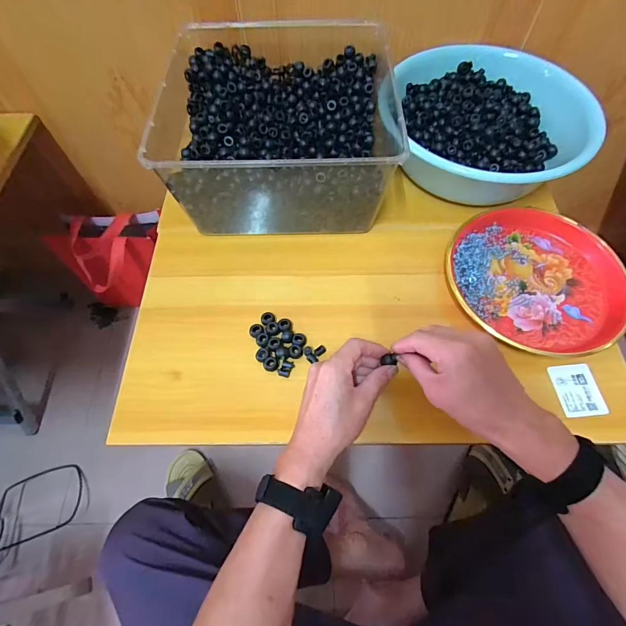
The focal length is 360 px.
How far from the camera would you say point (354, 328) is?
0.46m

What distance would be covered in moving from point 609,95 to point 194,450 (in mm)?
1117

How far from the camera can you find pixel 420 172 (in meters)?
0.55

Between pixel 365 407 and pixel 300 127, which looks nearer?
pixel 365 407

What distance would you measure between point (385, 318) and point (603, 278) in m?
0.29

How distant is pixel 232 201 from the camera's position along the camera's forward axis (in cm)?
47.6

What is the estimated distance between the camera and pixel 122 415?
16.06 inches

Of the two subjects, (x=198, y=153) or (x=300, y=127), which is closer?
(x=198, y=153)

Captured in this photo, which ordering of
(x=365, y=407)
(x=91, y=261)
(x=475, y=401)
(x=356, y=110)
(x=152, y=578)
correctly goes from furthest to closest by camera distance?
1. (x=91, y=261)
2. (x=356, y=110)
3. (x=152, y=578)
4. (x=365, y=407)
5. (x=475, y=401)

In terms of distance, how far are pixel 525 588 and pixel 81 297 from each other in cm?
111.5

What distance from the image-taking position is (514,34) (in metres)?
0.57

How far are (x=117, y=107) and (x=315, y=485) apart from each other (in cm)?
71.7

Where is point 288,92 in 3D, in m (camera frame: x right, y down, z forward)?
(-0.038, -0.341, 0.563)

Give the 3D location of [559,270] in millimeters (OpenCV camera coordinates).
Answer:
(330, -57, 485)

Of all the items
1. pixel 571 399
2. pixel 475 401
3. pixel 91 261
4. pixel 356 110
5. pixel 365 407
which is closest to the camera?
pixel 475 401

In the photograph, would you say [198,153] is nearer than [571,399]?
No

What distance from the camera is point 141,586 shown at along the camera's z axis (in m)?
0.46

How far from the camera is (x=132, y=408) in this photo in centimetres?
41.0

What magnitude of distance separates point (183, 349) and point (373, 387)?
0.761 feet

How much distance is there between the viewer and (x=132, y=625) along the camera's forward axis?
0.45 meters

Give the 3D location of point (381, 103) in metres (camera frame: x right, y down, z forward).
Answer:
(0.097, -0.295, 0.511)

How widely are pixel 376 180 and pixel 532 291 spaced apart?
247 mm

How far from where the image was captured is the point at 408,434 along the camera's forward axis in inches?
18.27
